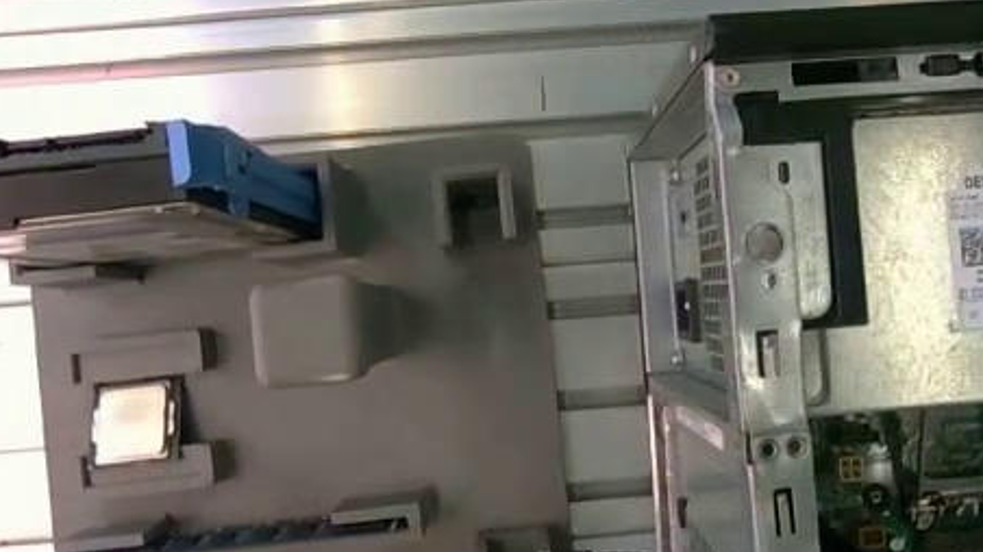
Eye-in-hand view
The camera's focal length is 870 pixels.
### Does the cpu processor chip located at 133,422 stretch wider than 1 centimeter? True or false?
True

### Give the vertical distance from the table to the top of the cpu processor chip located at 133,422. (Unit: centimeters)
About 1.9 centimeters

